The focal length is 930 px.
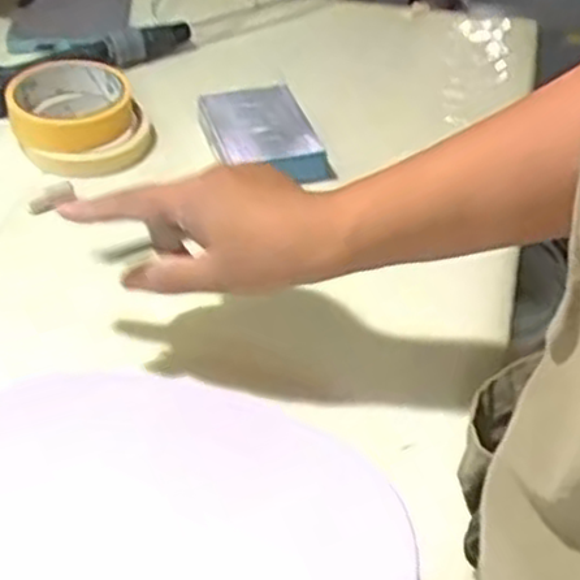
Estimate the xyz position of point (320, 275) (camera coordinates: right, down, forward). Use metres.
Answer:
(0.015, -0.007, 0.455)

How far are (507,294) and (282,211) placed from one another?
0.17m

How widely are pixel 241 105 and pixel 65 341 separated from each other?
235 mm

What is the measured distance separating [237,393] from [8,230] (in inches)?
8.41

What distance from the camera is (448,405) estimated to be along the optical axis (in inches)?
19.76

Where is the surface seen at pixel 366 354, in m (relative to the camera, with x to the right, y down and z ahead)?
(0.043, 0.037, 0.534)

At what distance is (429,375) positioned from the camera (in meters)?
0.52

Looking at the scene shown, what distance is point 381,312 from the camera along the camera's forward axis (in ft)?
1.82

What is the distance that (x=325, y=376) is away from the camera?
52.0cm

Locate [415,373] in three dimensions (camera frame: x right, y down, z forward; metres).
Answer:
(0.070, 0.047, 0.522)

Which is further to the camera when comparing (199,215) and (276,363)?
(276,363)

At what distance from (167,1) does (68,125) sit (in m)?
0.23

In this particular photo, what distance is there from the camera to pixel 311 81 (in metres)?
0.84

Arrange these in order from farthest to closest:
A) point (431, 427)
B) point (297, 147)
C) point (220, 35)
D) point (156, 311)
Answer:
point (220, 35) > point (297, 147) > point (156, 311) > point (431, 427)

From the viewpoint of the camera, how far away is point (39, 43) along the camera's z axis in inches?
30.36

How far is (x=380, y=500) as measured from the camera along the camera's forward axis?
46.7 cm

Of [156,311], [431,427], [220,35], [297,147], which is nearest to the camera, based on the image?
[431,427]

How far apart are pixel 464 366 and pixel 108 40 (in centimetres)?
41.4

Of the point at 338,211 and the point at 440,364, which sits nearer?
the point at 338,211

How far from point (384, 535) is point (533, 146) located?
199mm

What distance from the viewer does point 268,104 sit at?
674 millimetres

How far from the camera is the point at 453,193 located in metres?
0.43
